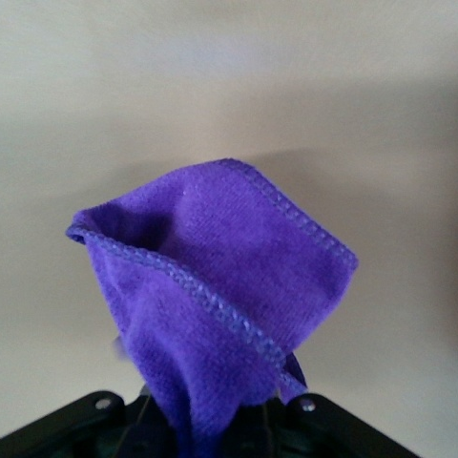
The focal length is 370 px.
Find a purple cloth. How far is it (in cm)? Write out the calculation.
Pixel: (218, 276)
Edge pixels: (124, 345), (333, 236)
Apparent size = sqrt((333 - 124)^2 + (345 - 236)^2) = 236 px
Actual size: about 7.8 cm
Depth = focal length * actual size / apparent size = 370 * 7.8 / 236 = 12.2 cm
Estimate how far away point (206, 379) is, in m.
0.102
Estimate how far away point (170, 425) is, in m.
0.101
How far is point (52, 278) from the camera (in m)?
0.224
